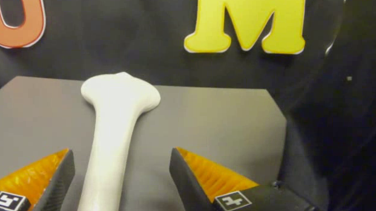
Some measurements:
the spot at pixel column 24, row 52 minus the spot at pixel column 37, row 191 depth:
31.7 centimeters
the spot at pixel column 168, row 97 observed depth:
29.6 centimeters
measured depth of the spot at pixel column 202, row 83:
52.8 centimeters
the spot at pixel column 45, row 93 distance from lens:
25.5 centimeters
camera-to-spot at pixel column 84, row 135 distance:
20.0 centimeters
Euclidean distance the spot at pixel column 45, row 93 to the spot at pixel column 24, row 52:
29.8 centimeters
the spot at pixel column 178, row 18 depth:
41.3 centimeters
